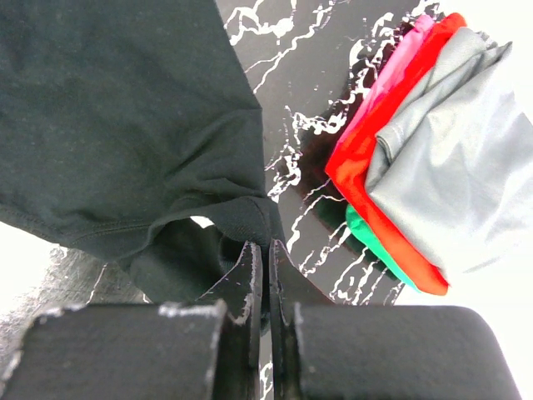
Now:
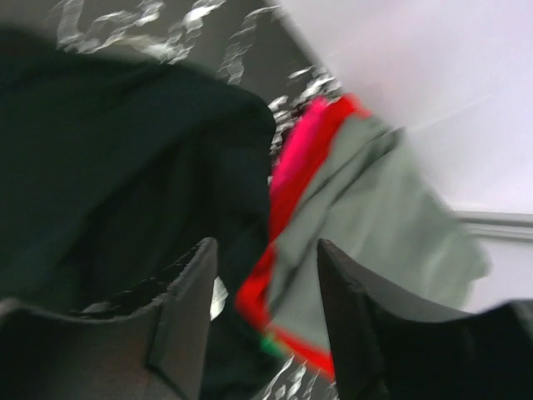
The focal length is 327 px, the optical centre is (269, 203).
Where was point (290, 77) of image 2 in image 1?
out of view
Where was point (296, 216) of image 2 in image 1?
[397, 116]
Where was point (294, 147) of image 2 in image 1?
[397, 59]
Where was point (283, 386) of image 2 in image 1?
[352, 277]
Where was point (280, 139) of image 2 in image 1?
[381, 54]
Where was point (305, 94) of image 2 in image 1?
[412, 12]
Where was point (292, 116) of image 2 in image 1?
[395, 33]
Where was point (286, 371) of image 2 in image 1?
[357, 265]
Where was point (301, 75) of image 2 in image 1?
out of view
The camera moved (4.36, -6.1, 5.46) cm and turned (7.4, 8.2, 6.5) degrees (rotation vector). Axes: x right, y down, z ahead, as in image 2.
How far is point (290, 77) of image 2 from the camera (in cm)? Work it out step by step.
In image 1: out of view, so can't triangulate
Depth ~ 33.3 cm
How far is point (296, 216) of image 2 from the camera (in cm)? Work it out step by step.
In image 1: (397, 116)
Lens distortion: small
Without the rotation = (397, 116) rotated by (-7.4, -8.2, -6.5) degrees = (335, 152)
Shift in y = 152 - 216 = -64 px
Pixels from centre = 152 - 203 = -51 px
Depth = (focal length * move down - pixels from centre * move ahead) / shift = (327 * (-6.1) - (-51) * 5.46) / (-64) = (-1994.7 - (-278.46)) / (-64) = -1716.24 / (-64) = 26.8 cm
